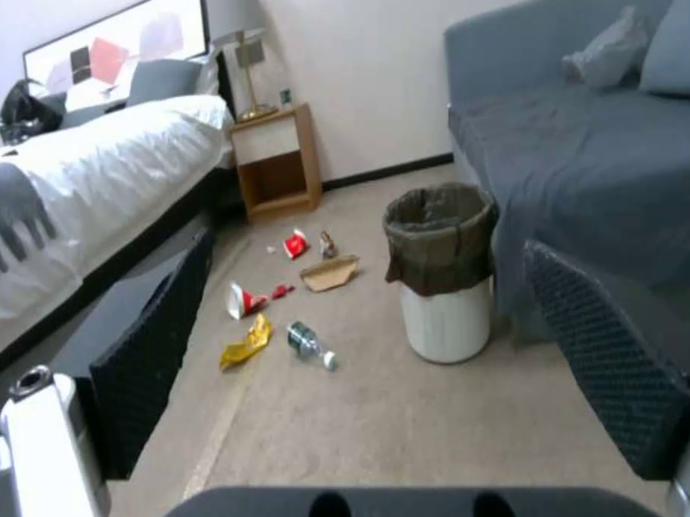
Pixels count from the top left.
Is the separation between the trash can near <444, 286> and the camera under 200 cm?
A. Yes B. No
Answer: A. Yes
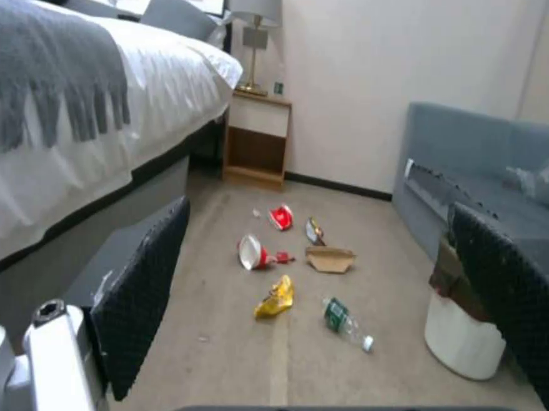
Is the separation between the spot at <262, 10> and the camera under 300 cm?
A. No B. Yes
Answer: B. Yes
